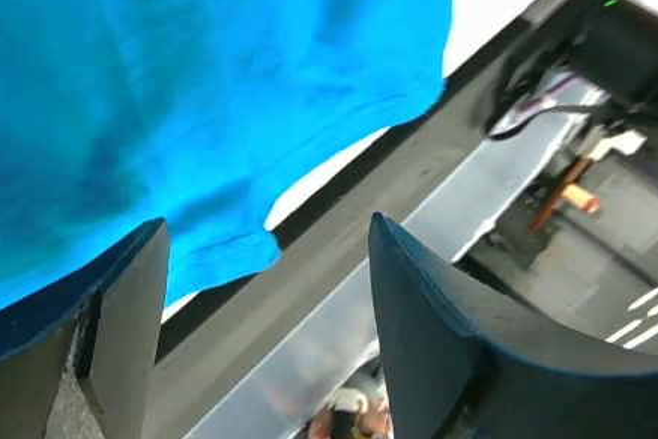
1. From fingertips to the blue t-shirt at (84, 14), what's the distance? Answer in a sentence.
Distance is 2.7 inches.
